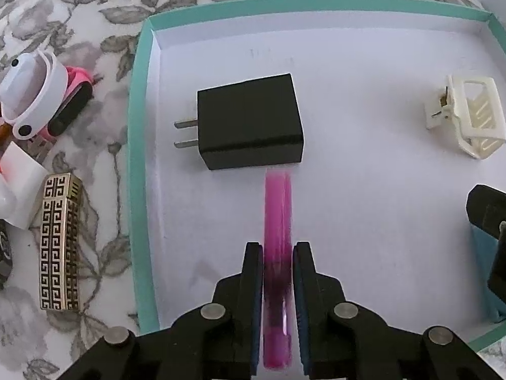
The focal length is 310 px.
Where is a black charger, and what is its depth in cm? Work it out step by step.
Pixel: (248, 125)
Edge pixels: (198, 134), (300, 117)
Size in the image = sqrt((300 - 198)^2 + (134 - 117)^2) = 103 px
Actual size: about 5.0 cm
Distance = focal length * actual size / size in the image = 310 * 5.0 / 103 = 15.0 cm
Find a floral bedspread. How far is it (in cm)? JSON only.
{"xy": [80, 1], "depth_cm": 22.4}
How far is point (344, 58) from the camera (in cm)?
20.1
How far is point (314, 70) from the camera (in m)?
0.196
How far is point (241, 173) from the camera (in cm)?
16.8
